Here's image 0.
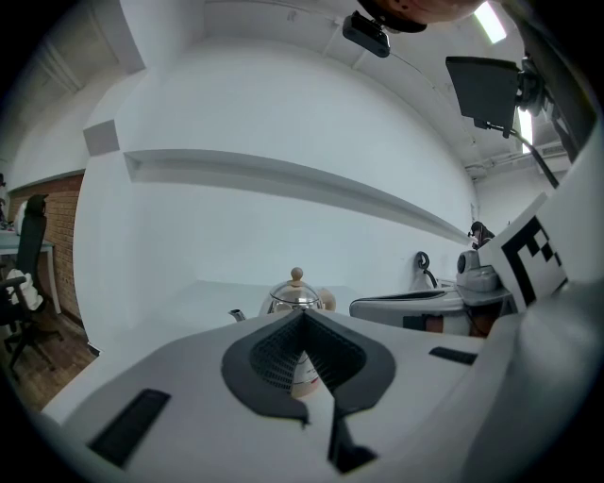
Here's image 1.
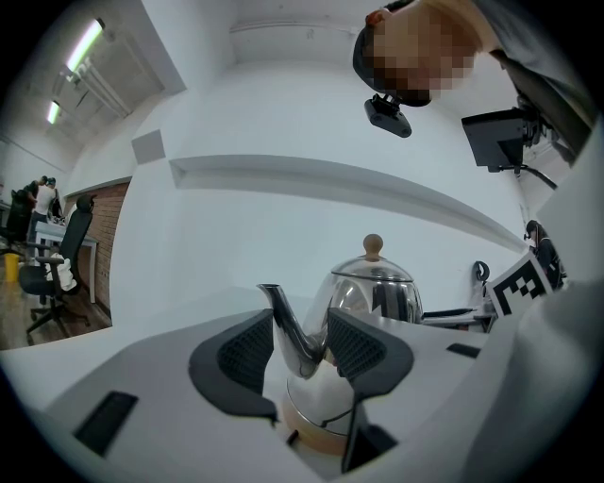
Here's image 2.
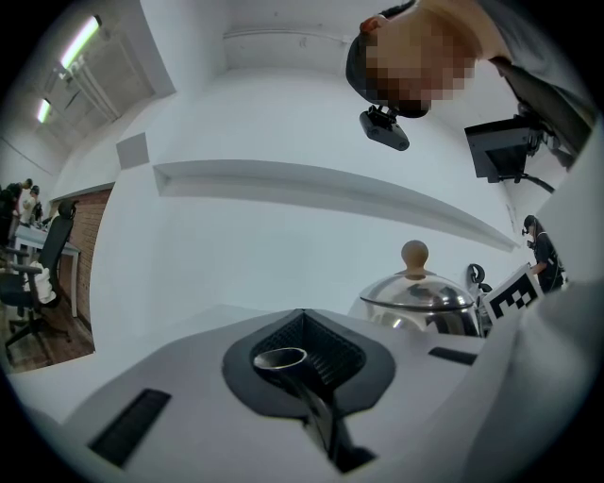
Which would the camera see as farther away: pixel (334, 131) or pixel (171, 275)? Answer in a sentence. It's pixel (334, 131).
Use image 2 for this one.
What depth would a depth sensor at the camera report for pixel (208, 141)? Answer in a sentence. I'd say 63.3 cm.
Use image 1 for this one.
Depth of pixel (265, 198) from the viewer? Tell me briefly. Somewhere near 80.4 cm.
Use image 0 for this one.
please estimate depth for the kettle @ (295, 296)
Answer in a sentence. It's roughly 23.8 cm from the lens.
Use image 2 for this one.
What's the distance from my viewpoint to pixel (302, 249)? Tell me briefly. About 72.7 cm from the camera.
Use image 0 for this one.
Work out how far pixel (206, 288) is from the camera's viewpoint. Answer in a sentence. It's roughly 63.7 cm from the lens.
